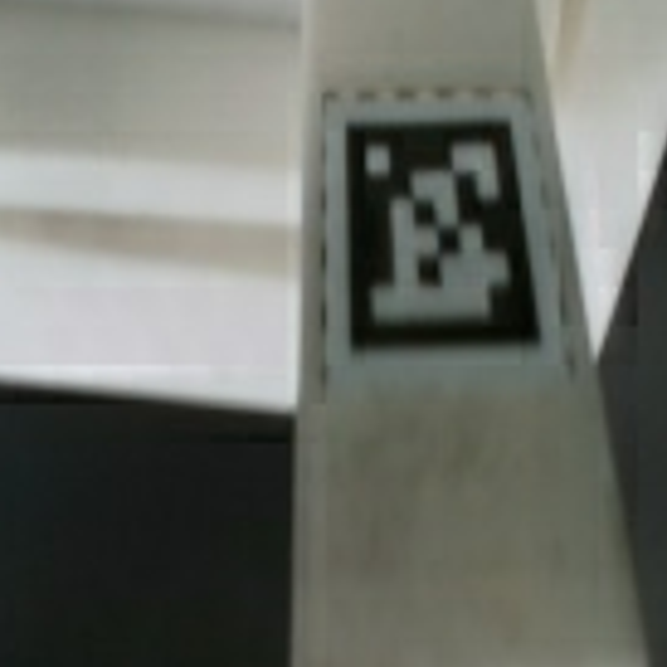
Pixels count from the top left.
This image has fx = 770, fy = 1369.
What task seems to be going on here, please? No clear task can be made out from this view.
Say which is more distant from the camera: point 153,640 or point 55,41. Point 153,640.
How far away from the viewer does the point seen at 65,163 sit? ~14.0 cm.
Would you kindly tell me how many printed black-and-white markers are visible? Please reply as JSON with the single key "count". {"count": 1}
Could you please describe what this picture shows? A blurry close-up shows a pale, upright surface with a printed square marker on it, set against white and dark areas.
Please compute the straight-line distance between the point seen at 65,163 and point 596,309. ~10.2 cm.
